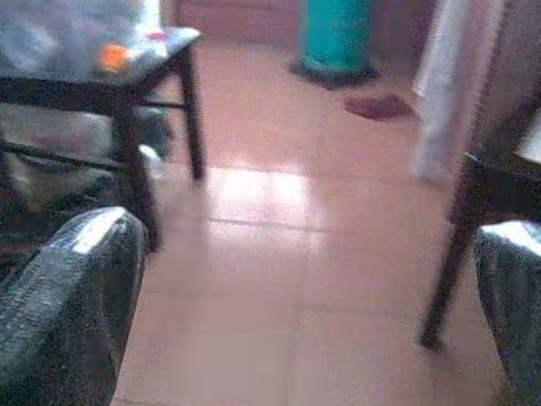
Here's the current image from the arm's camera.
What is the distance between the camera and the spot at (87,225)?
[a] 0.09 m
[b] 0.04 m
Answer: a
Give me the depth of the spot at (27,337).
[a] 0.30 m
[b] 0.06 m
[c] 0.65 m
[d] 0.13 m
Answer: b
Of the two, the spot at (507,273) and the spot at (445,118), which one is farther back?
[a] the spot at (445,118)
[b] the spot at (507,273)
Answer: a
Depth check: is the spot at (285,368) in front of the spot at (475,119) from the camera's point of view?
[a] No
[b] Yes
Answer: b
Say the depth of the spot at (416,356).
[a] 0.99 m
[b] 0.59 m
Answer: a
The spot at (285,368) is how far from the spot at (27,337)?
[a] 0.23 m
[b] 0.47 m
[c] 0.12 m
[d] 0.96 m
Answer: d
